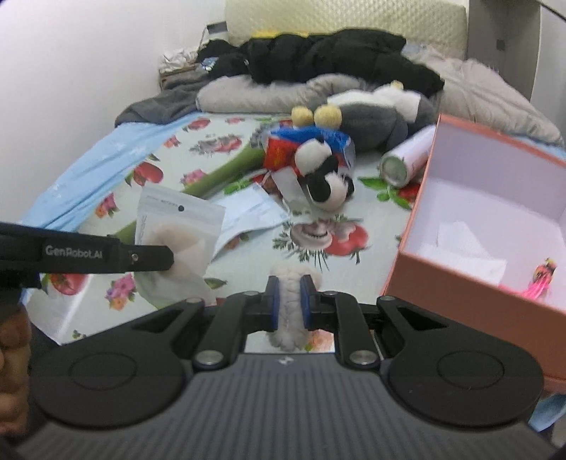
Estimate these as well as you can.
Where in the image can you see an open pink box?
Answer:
(460, 283)
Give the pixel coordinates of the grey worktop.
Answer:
not in view
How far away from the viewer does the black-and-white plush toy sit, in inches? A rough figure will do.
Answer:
14
